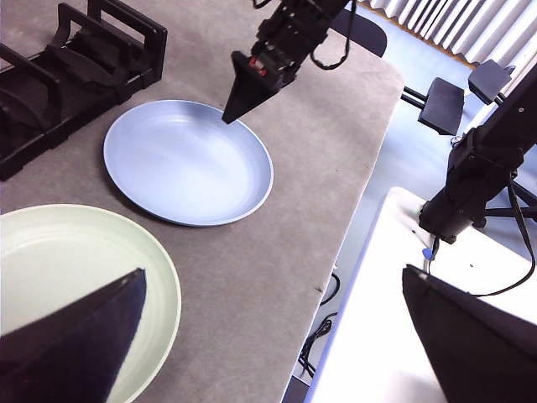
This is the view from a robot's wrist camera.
Operator: In relation to the blue plate located at (195, 170), is the green plate located at (64, 251) right or left in the image?
Robot: left
Operator: Does a forward move of 0.4 m take the gripper's fingertips past the green plate located at (64, 251)? Reply YES or NO.
Robot: YES
Operator: To head to the green plate located at (64, 251), should the blue plate located at (195, 170) move down or up in the image?
Robot: down
